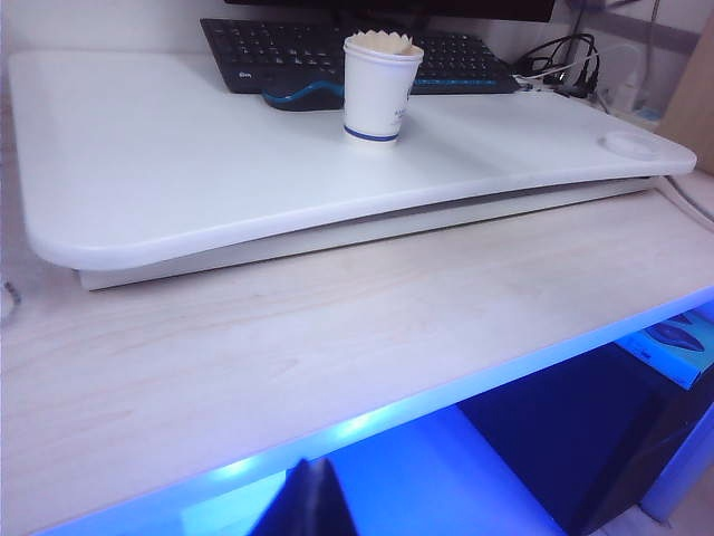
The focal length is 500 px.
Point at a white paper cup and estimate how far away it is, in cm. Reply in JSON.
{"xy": [377, 77], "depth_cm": 45.5}
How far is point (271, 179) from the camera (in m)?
0.410
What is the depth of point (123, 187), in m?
0.362
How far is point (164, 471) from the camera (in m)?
0.251
